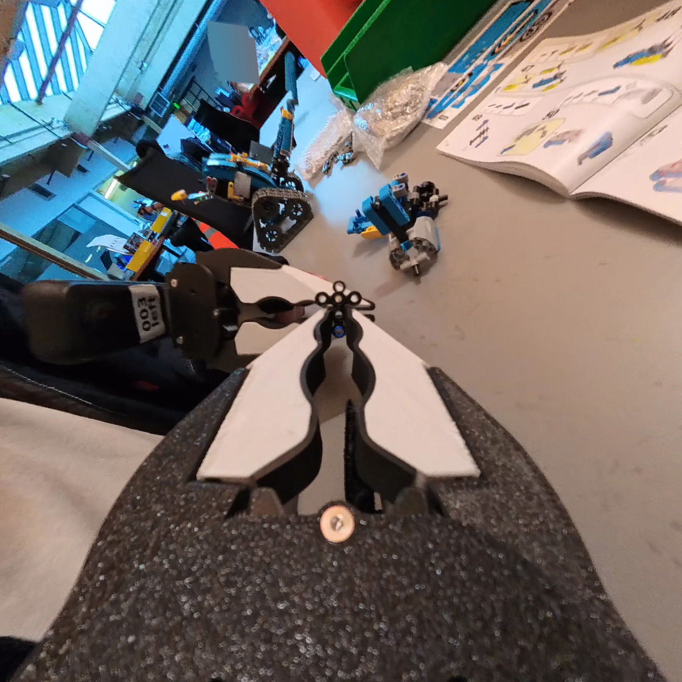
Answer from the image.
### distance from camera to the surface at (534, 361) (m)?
0.159 m

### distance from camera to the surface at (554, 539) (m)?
0.053 m

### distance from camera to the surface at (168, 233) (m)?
3.263 m

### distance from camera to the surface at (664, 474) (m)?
0.111 m

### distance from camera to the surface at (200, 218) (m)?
1.095 m

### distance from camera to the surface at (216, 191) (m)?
0.454 m

